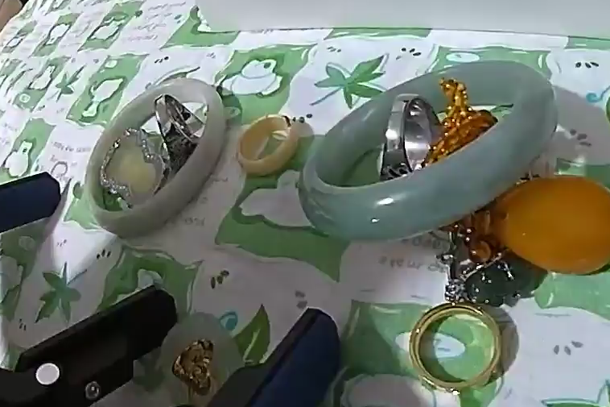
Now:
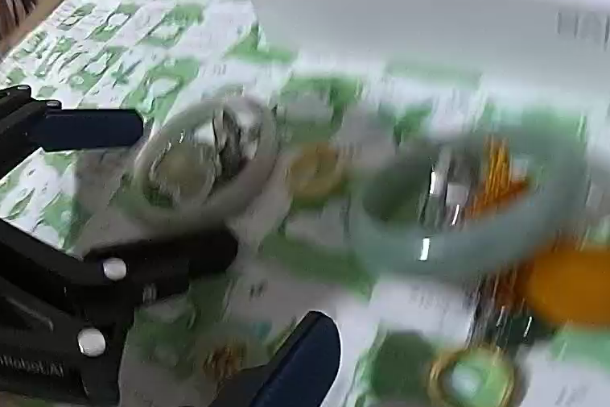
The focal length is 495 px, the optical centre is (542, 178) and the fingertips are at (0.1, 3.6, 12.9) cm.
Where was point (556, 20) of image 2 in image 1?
out of view
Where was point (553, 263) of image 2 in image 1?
[527, 207]
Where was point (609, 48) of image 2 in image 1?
out of view
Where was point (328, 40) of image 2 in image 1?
[269, 10]
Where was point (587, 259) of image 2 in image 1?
[564, 199]
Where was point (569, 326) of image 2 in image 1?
[554, 274]
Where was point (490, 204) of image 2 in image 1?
[451, 149]
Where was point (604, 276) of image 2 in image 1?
[585, 215]
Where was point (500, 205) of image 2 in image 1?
[461, 148]
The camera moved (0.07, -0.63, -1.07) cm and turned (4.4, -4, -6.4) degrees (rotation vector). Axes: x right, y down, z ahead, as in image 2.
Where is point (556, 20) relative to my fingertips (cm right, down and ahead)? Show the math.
Same point in image 1: out of view, so can't triangulate
Depth ≈ 16.3 cm
Right of the camera ≈ 0.5 cm
Down from the camera ≈ -5.4 cm
From the fingertips = (right, down, depth) - fingertips = (0.5, -5.4, 16.3) - (0.1, 3.6, 12.9) = (0.4, -9.0, 3.4) cm
Would the fingertips close on that exact spot? no
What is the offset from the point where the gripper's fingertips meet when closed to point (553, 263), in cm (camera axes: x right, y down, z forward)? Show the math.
Same point in image 1: (527, 207)
Lens distortion: too large to triangulate
Depth ≈ 12.7 cm
Right of the camera = (x - centre x) · depth / focal length = (553 - 542) · 12.7 / 495 = 0.3 cm
Down from the camera = (y - centre y) · depth / focal length = (263 - 178) · 12.7 / 495 = 2.2 cm
From the fingertips = (right, down, depth) - fingertips = (0.3, 2.2, 12.7) - (0.1, 3.6, 12.9) = (0.2, -1.4, -0.2) cm
Would the fingertips close on that exact spot? maybe
